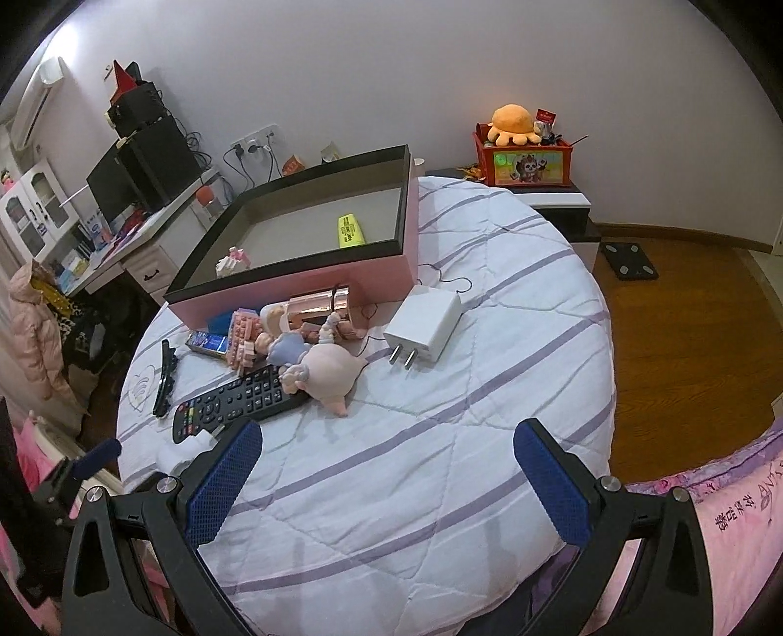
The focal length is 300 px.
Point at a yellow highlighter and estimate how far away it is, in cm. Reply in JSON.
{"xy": [349, 233], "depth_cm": 30.6}
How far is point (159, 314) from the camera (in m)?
0.373
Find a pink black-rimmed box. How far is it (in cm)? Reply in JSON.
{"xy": [284, 221], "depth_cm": 40.9}
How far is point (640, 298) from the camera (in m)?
0.927
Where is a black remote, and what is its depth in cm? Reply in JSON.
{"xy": [254, 396], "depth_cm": 21.9}
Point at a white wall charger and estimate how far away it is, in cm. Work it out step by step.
Pixel: (422, 325)
Edges: (396, 313), (447, 341)
Size in pixels = √((447 - 396)² + (341 - 313)²) = 58 px
Real size ≈ 4.2 cm
Distance = focal length × real size / size in pixels = 300 × 4.2 / 58 = 21.7 cm
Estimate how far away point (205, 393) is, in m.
0.236
